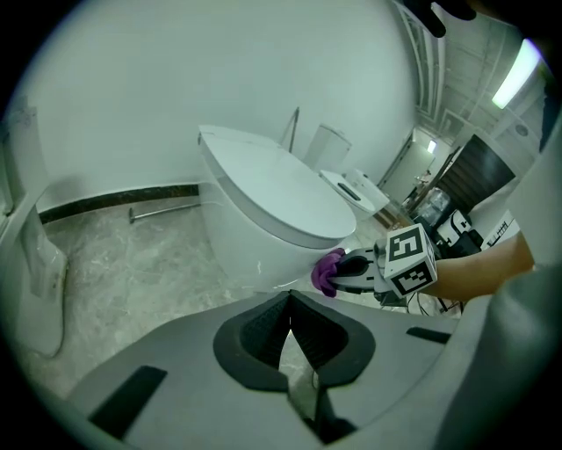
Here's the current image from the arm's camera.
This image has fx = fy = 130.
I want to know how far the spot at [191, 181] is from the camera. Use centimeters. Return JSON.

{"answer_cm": 80.5}

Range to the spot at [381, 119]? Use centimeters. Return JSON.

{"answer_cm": 135.9}

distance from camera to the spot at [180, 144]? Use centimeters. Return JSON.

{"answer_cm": 60.2}

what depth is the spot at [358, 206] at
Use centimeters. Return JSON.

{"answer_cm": 74.7}

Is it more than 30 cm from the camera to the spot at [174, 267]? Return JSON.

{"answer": true}

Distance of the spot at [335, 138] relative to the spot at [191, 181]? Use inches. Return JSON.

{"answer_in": 40.9}

